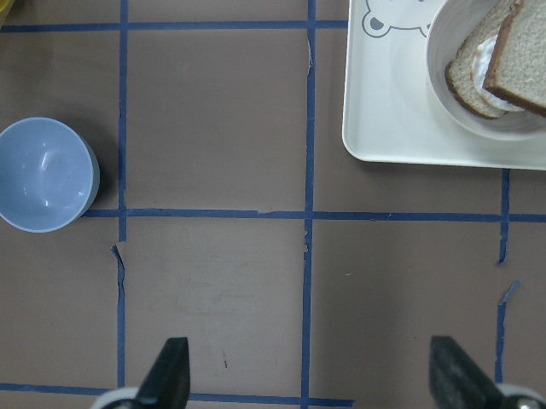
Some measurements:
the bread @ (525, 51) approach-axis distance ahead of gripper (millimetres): 302
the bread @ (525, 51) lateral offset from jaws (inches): 10.3 to the right
